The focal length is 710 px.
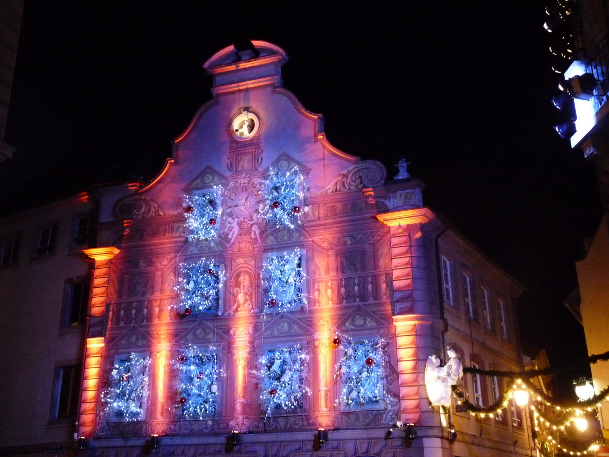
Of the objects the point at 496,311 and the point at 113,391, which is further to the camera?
the point at 496,311

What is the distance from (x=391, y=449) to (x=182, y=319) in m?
7.78

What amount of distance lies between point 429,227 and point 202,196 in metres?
7.61

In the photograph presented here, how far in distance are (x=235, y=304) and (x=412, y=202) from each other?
6.30 metres

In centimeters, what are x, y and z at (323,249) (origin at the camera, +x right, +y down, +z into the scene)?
(58, 66, 2191)

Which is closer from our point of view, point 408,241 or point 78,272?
point 408,241

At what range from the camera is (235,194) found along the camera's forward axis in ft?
77.3

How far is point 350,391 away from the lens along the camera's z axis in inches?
798

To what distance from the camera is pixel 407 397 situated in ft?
64.0

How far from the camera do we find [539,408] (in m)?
26.8

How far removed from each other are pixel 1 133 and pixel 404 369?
12092 mm

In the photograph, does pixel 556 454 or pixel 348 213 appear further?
pixel 556 454

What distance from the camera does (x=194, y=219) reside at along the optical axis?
77.7 ft

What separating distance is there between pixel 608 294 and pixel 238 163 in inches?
492

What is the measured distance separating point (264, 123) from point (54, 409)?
11902 mm

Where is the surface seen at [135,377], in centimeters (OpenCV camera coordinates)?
(-538, 472, 2264)

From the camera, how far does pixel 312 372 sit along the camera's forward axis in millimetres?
20797

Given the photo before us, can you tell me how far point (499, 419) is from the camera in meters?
25.4

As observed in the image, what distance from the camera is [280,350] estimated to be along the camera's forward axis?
70.2 ft

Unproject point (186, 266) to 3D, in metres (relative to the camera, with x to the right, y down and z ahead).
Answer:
(-3.87, 1.25, 23.34)

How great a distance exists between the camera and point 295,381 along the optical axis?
20875 millimetres
